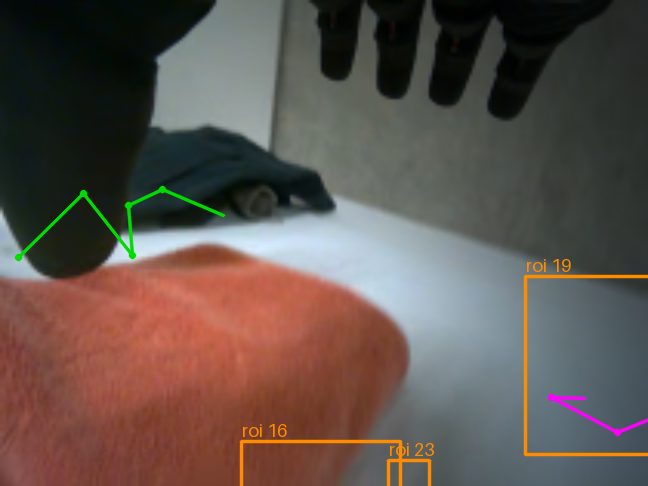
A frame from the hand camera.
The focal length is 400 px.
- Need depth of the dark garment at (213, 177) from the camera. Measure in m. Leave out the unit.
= 0.494
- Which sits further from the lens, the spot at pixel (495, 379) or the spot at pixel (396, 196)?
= spot at pixel (396, 196)
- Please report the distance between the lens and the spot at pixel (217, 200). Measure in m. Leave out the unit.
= 0.545
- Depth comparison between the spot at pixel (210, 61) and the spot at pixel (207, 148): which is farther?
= spot at pixel (210, 61)
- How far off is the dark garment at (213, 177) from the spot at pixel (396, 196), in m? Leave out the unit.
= 0.375
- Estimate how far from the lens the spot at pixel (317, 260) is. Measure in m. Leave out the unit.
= 0.466
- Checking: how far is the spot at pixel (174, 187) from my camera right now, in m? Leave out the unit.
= 0.486
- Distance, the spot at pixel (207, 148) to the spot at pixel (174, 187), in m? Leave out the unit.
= 0.071
